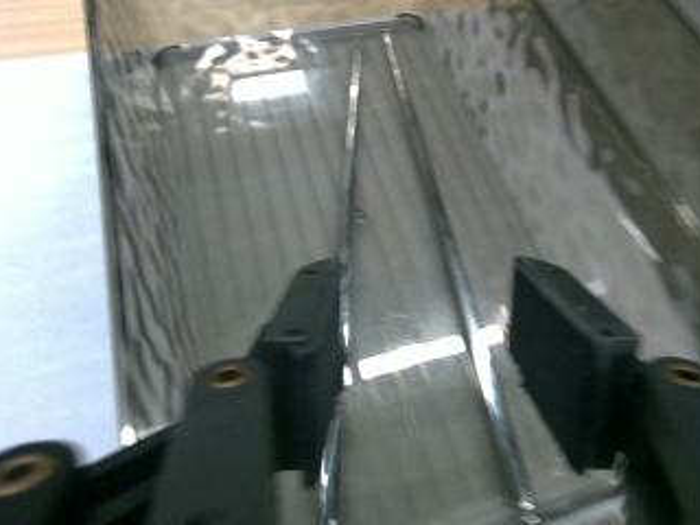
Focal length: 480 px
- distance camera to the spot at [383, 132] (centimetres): 23.4
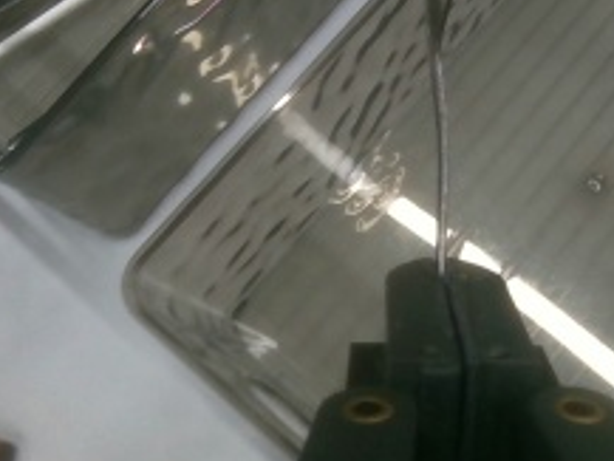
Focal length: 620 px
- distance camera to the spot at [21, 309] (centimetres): 25.0
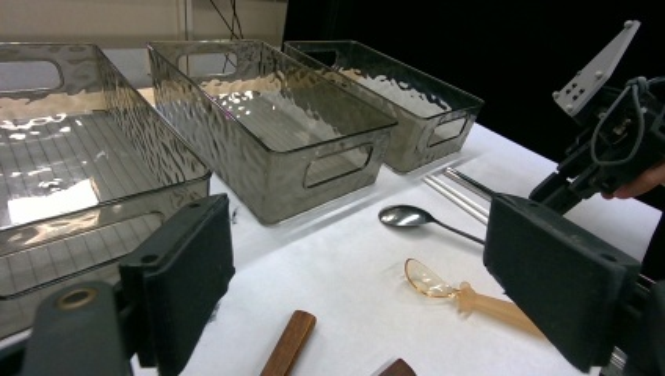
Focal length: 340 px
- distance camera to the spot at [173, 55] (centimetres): 40.5
